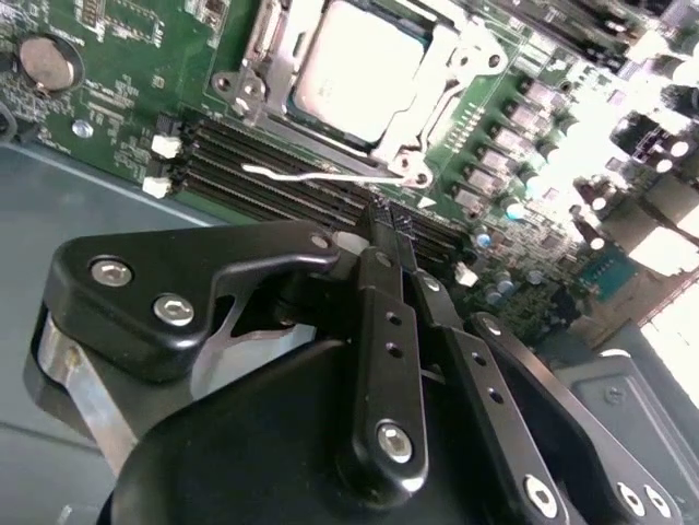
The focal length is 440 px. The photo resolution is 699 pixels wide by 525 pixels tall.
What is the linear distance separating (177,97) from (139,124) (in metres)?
0.023

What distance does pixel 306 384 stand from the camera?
0.075 metres

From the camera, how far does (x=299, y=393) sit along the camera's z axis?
7.3cm

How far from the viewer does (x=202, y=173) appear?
0.198 m

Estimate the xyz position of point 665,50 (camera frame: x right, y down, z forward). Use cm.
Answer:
(12.2, -8.0, 16.4)

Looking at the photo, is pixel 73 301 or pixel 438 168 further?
pixel 438 168

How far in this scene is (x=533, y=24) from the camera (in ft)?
0.521

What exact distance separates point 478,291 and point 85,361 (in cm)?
19.9

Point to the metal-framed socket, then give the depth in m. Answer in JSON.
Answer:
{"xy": [421, 104], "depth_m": 0.174}

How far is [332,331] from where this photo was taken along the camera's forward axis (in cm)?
11.1

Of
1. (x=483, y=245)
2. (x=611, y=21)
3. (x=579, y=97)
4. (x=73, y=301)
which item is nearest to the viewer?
(x=73, y=301)

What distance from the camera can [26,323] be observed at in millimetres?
283

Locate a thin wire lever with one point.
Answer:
(311, 175)

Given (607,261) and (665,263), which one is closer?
(665,263)

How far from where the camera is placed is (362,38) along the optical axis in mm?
160

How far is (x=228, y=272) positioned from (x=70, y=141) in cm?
15.9

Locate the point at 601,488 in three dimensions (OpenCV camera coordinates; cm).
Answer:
(4.6, 4.1, 7.7)

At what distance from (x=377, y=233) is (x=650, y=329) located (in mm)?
143

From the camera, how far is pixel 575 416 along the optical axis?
93mm

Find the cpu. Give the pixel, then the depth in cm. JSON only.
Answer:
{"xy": [355, 66], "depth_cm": 16.5}
